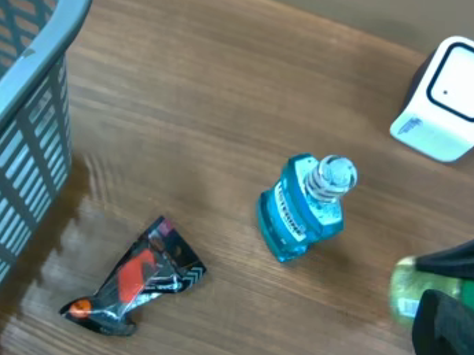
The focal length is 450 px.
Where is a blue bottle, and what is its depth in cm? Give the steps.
Position in the image: (300, 213)
Edges: (286, 164), (329, 236)
Apparent span = √((329 − 286)² + (236 − 164)²) = 84 px
Actual span ≈ 7.2 cm
Depth = focal length × actual span / apparent span = 450 × 7.2 / 84 = 38.6 cm
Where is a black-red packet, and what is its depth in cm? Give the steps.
Position in the image: (160, 267)
Edges: (92, 329), (185, 242)
Apparent span = √((185 − 92)² + (329 − 242)²) = 127 px
Actual span ≈ 12.5 cm
Depth = focal length × actual span / apparent span = 450 × 12.5 / 127 = 44.3 cm
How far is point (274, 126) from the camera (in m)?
0.558
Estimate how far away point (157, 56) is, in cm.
58.5
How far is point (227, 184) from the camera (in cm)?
52.1
